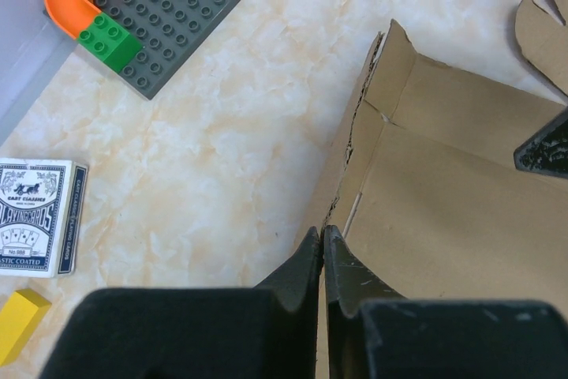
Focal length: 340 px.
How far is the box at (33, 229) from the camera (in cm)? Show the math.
True size ≈ 8.8 cm
Edge pixels: (30, 275), (38, 160)
Size in the image = √((38 − 30)² + (275 − 160)²) = 115 px
Distance = focal length × true size / size in the image = 340 × 8.8 / 115 = 26.0 cm
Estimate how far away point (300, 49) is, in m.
0.290
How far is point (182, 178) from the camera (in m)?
0.278
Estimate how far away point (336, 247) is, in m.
0.116
